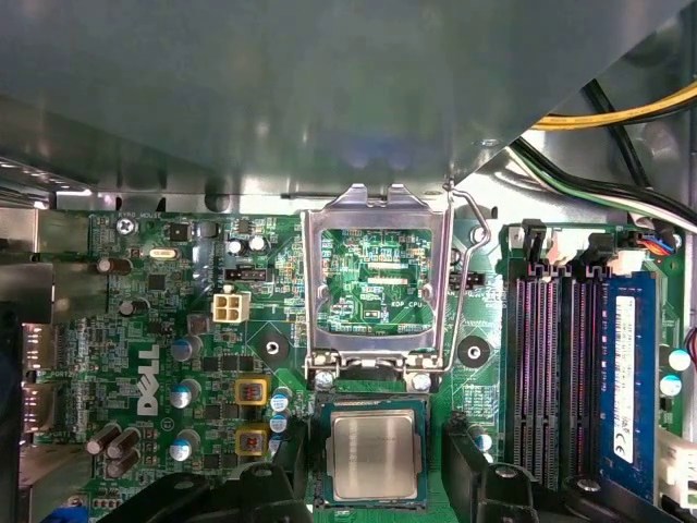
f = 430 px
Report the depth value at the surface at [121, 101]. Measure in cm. Depth: 7.7 cm.
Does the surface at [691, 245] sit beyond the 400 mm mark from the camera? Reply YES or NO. NO
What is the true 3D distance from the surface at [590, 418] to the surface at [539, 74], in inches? Just about 5.4 in.
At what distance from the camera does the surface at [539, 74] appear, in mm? Its depth is about 63 mm.
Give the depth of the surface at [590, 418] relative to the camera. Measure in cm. Close to 15.4 cm.
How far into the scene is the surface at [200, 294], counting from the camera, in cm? That's 16.0 cm.
